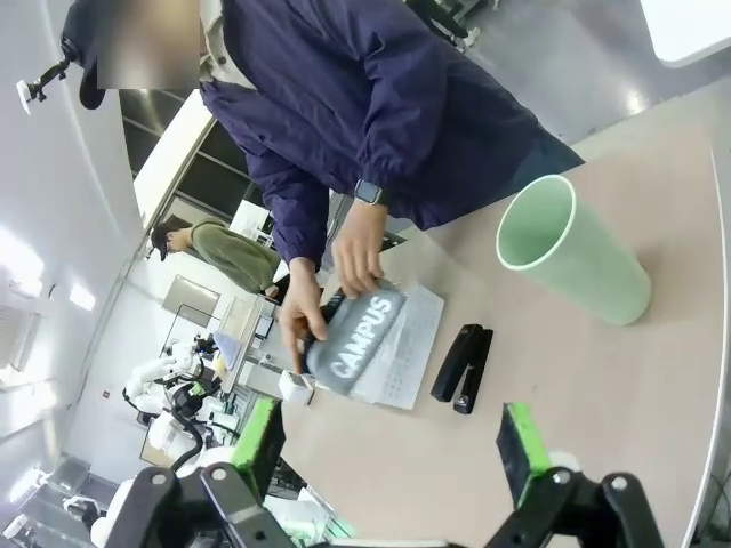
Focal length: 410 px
### Which of the spot at pixel column 705, row 288 and the spot at pixel column 19, row 232 is at the front, depth-wise?
spot at pixel column 705, row 288

### The spot at pixel column 27, row 170 is how far from the camera? I need it in meters. Roughly is fine. Digits only.
1.9

### Which is nearest the camera out of the spot at pixel column 648, row 121 and the spot at pixel column 40, row 296?
spot at pixel column 648, row 121

### How far away does the spot at pixel column 661, row 134 sit from the point where this was shot? I need it in meters. Roughly is fine. Digits only.
0.4

### Can you tell how far the spot at pixel column 547, row 47 is from the camera? I need it in meters. Roughly is fine. Digits only.
2.4

